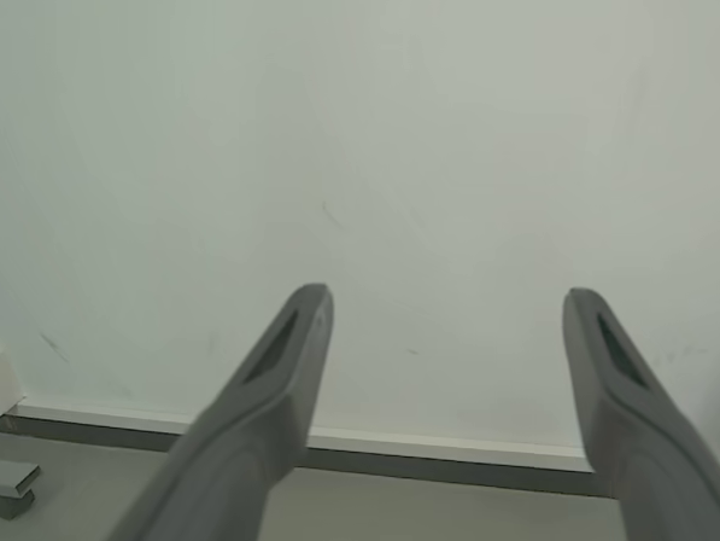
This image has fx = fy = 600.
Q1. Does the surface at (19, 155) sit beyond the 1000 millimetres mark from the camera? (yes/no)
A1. No

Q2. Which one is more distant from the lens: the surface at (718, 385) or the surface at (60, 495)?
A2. Probably the surface at (60, 495).

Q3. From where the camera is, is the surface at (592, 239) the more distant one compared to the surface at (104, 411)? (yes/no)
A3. No

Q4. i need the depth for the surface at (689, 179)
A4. 509 millimetres, roughly.

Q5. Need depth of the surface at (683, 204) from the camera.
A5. Approximately 520 millimetres.

